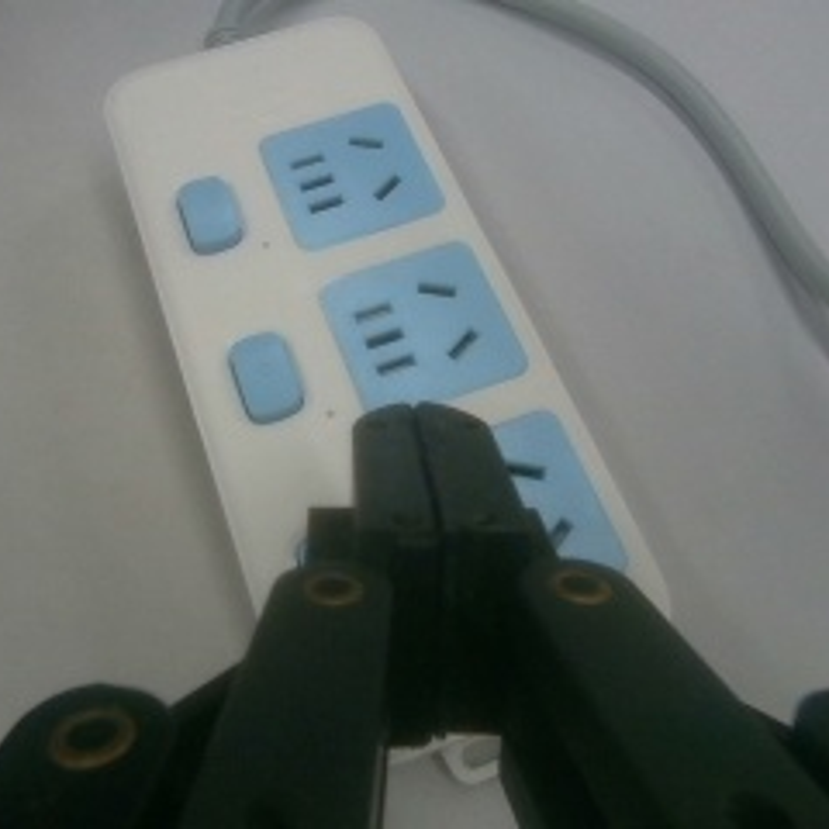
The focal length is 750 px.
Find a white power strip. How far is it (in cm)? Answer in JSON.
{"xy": [340, 302], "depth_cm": 15.5}
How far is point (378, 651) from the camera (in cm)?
6.3
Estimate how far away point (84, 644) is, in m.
0.158
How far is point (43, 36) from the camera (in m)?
0.226
